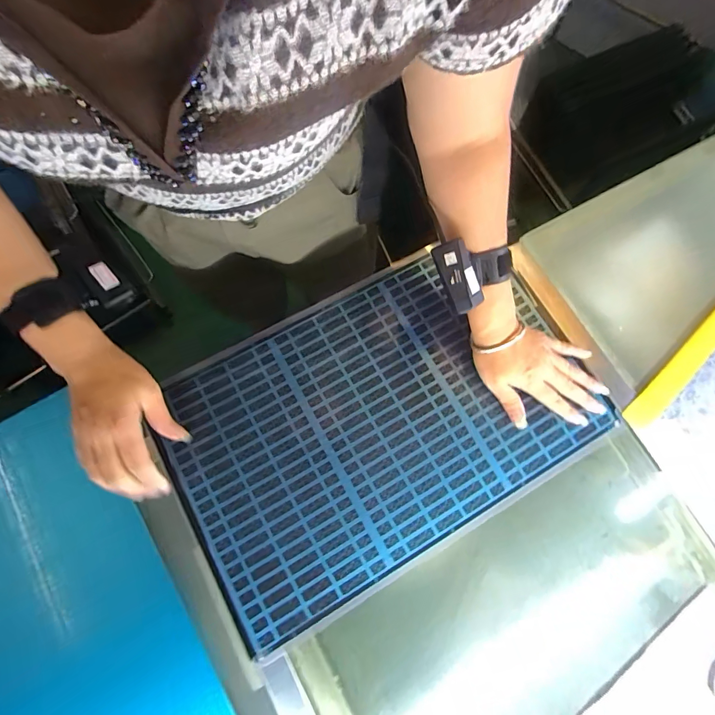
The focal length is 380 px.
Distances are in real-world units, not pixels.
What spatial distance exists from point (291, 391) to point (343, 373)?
0.067 m

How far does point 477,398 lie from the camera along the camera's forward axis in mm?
468

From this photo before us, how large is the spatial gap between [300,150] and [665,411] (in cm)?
51.1

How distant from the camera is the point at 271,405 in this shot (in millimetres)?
456

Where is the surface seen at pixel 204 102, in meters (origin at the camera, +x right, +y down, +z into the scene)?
(-0.079, -0.132, 0.197)

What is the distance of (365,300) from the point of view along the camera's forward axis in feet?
1.629

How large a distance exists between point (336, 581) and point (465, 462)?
0.639ft

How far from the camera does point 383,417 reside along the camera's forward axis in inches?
18.02

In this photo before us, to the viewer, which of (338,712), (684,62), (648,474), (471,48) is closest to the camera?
(471,48)

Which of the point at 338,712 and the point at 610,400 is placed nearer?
the point at 338,712

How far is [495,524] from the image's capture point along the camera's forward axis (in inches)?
17.60

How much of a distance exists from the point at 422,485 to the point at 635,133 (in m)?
1.562

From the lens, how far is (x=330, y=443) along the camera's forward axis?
448 mm

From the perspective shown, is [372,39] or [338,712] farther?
[338,712]

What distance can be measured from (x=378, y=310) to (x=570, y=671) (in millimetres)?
444

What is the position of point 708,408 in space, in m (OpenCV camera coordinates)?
(0.432, 0.063, 0.468)

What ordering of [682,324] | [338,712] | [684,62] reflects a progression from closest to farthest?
[338,712] < [682,324] < [684,62]

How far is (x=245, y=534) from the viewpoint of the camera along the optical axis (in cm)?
41.9

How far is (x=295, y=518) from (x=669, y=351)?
0.521 metres

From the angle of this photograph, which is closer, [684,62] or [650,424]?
[650,424]

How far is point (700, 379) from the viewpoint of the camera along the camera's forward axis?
0.480m

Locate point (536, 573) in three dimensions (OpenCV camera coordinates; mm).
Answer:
(202, 242, 427)

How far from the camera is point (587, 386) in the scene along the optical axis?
46.3cm
